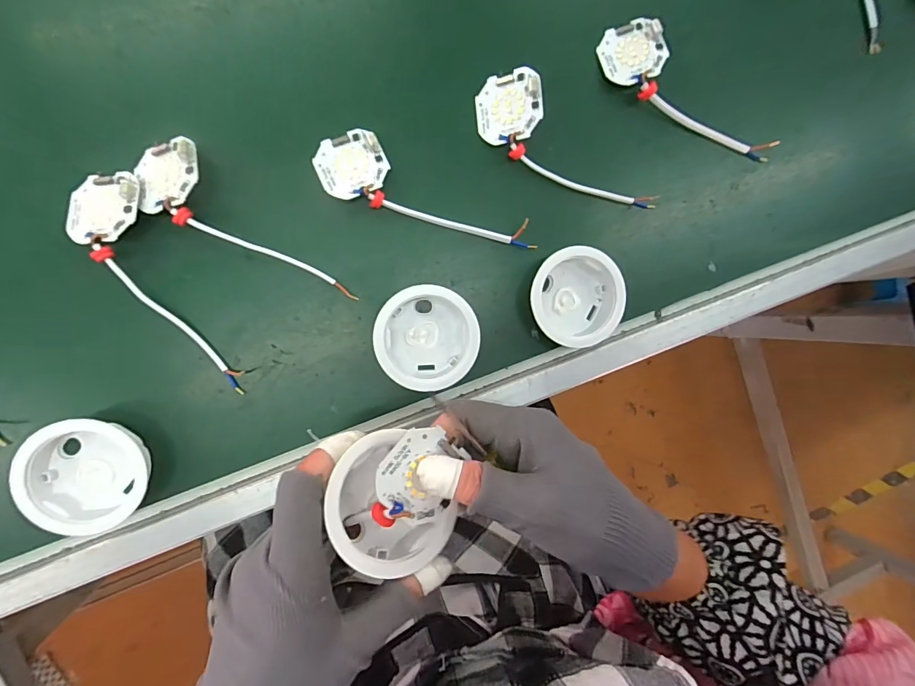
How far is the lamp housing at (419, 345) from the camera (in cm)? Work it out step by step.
Endpoints: (371, 338), (481, 338)
Physical size ≈ 7.9 cm
Size in the image = 481 - 371 = 110 px
Focal length ≈ 430 px
Depth = focal length * physical size / size in the image = 430 * 7.9 / 110 = 30.9 cm
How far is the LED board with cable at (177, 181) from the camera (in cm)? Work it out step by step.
Endpoints: (181, 135), (356, 301)
Physical size ≈ 16.2 cm
Size in the image = sqrt((356 - 181)^2 + (301 - 135)^2) = 241 px
Depth = focal length * physical size / size in the image = 430 * 16.2 / 241 = 28.9 cm
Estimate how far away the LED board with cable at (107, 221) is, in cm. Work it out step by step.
Endpoints: (117, 171), (240, 394)
Physical size ≈ 16.8 cm
Size in the image = sqrt((240 - 117)^2 + (394 - 171)^2) = 255 px
Depth = focal length * physical size / size in the image = 430 * 16.8 / 255 = 28.3 cm
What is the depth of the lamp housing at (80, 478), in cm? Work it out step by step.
Endpoints: (8, 478), (150, 478)
Physical size ≈ 9.2 cm
Size in the image = 150 - 8 = 142 px
Depth = focal length * physical size / size in the image = 430 * 9.2 / 142 = 27.9 cm
